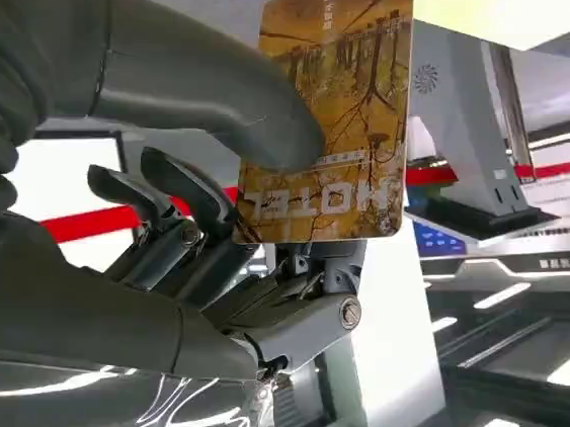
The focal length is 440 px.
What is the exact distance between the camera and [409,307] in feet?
11.93

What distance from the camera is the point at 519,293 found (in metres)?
5.28

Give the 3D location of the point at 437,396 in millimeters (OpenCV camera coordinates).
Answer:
(1298, 1553, 3602)

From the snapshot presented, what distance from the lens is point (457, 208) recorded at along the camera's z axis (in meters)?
1.28

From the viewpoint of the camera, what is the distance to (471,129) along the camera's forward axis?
4.132ft

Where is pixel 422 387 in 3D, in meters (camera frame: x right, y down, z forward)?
(1.144, 1.443, 3.536)

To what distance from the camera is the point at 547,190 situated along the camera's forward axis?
194.17 inches

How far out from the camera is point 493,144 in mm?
1288

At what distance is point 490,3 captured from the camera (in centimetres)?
36.7

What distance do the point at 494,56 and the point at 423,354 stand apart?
265.5cm

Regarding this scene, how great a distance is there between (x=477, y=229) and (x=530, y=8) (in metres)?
0.86

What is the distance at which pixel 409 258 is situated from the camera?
3.72 metres

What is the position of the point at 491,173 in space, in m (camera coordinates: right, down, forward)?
(0.615, -0.119, 1.257)

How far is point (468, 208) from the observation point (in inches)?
50.25
